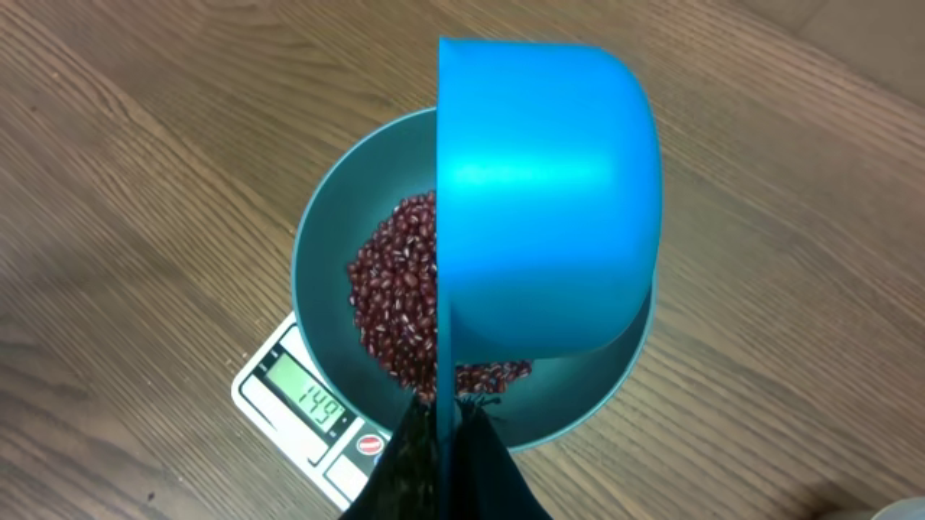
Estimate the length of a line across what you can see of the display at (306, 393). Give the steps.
Physical size ≈ 5.1 cm
Edges: (275, 364), (335, 420)
Size in pixels = √((335 - 275)² + (420 - 364)²) = 82 px
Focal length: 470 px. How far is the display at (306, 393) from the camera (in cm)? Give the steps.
Depth = focal length · physical size / size in pixels = 470 · 5.1 / 82 = 29.2 cm
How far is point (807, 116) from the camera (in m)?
0.358
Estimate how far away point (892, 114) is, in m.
0.359
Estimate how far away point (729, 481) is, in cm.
28.5
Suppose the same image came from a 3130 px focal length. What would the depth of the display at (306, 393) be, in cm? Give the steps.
Depth = focal length · physical size / size in pixels = 3130 · 5.1 / 82 = 194.7 cm
